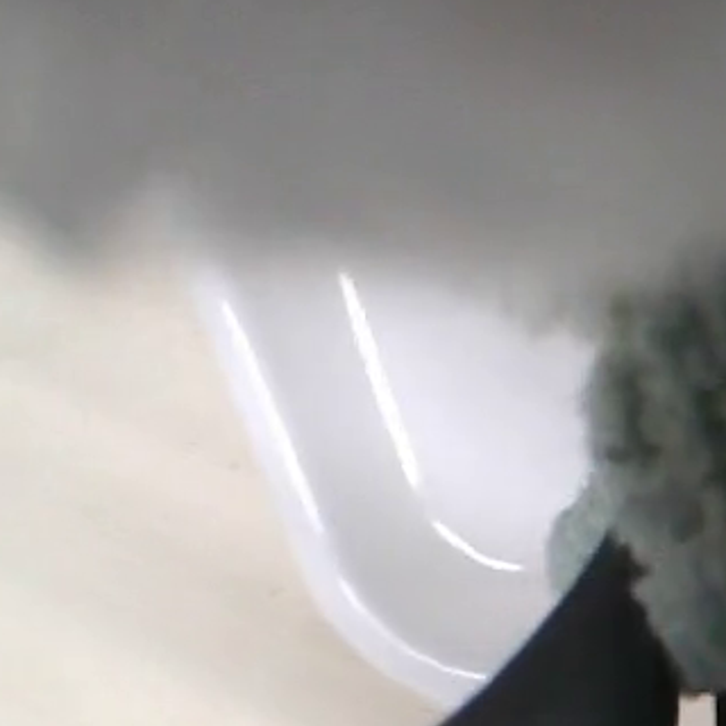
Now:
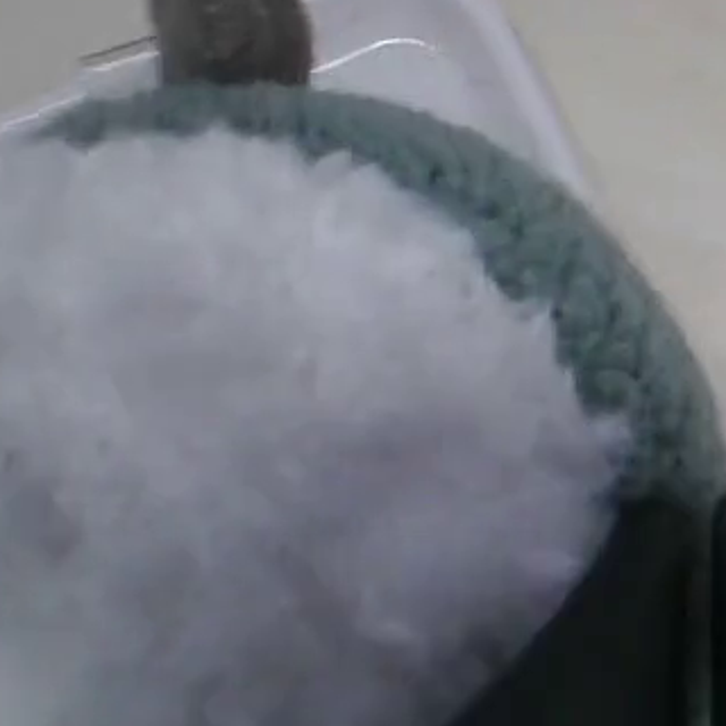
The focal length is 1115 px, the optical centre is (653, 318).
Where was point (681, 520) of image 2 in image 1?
on the gripper
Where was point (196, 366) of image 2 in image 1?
out of view
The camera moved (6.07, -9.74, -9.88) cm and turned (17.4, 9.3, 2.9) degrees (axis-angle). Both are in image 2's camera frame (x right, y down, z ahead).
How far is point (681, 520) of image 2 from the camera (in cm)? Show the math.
In image 1: it moves with the camera, so can't triangulate
Depth ≈ 11.0 cm
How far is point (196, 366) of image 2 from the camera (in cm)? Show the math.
In image 1: out of view, so can't triangulate
Depth ≈ 12.0 cm
